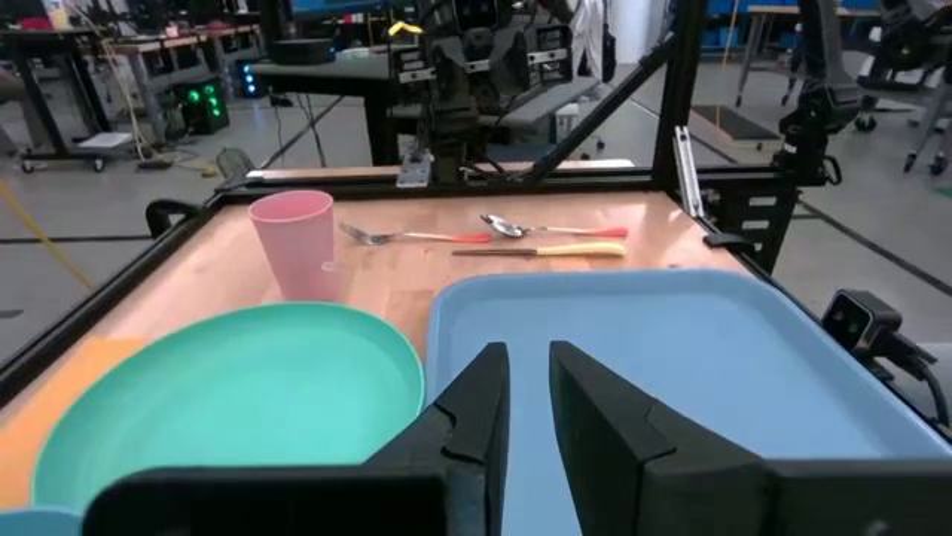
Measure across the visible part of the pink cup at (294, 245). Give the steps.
True span ~ 6.3 cm
Edge pixels: (264, 247), (332, 244)
Span in the image = sqrt((332 - 264)**2 + (247 - 244)**2) = 68 px
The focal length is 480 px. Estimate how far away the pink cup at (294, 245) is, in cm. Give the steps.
Depth = focal length * true span / span in the image = 480 * 6.3 / 68 = 44.5 cm
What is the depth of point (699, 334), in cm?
45.4
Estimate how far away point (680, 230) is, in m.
0.660
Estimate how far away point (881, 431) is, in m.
0.339
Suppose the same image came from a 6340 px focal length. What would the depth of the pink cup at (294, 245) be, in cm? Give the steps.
Depth = focal length * true span / span in the image = 6340 * 6.3 / 68 = 587.4 cm
